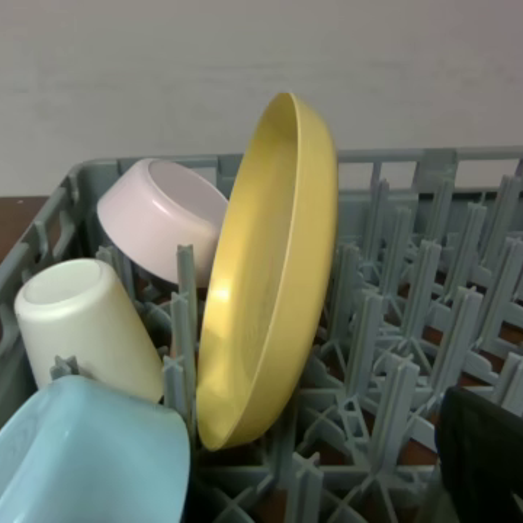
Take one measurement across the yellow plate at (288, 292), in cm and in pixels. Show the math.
Actual size ≈ 14.5 cm
Opposite edges: (232, 445), (307, 106)
Apparent size = √((307 - 232)² + (445 - 106)²) = 347 px
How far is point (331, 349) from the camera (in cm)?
33.3
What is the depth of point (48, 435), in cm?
15.2
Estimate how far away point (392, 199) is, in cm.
44.6
